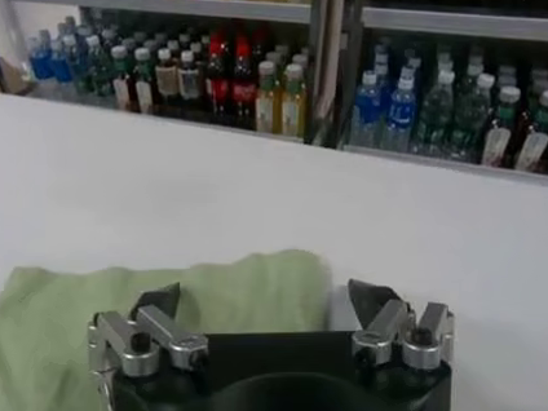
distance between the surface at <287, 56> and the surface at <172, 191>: 912 millimeters
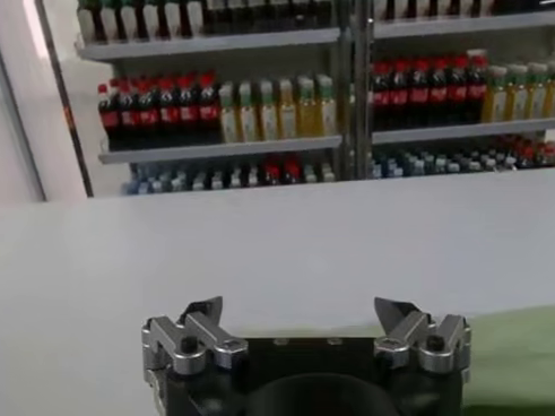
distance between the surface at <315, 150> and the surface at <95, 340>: 1348 millimeters
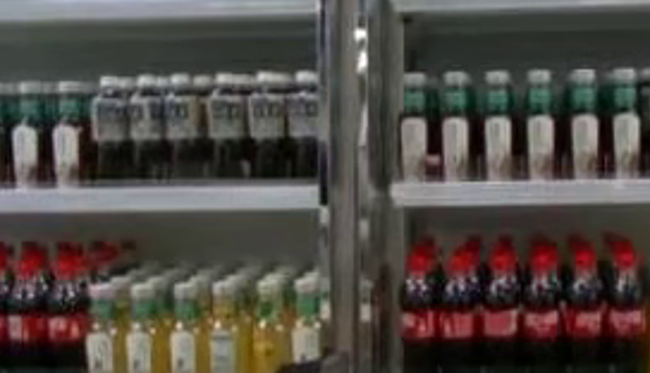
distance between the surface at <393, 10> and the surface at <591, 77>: 362 millimeters
